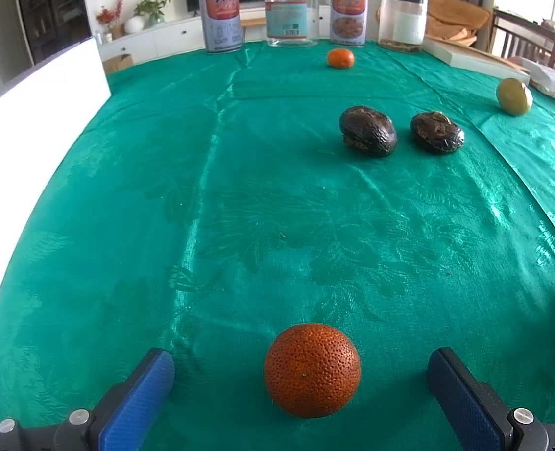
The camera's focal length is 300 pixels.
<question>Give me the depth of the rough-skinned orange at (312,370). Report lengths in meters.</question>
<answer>0.080</answer>
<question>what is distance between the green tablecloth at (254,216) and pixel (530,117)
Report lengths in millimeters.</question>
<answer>392</answer>
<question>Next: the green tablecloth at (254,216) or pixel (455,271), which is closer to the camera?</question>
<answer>pixel (455,271)</answer>
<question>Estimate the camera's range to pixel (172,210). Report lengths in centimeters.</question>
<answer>17.3</answer>
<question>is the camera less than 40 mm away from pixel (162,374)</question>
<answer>No.</answer>
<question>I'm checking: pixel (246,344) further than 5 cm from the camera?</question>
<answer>Yes.</answer>
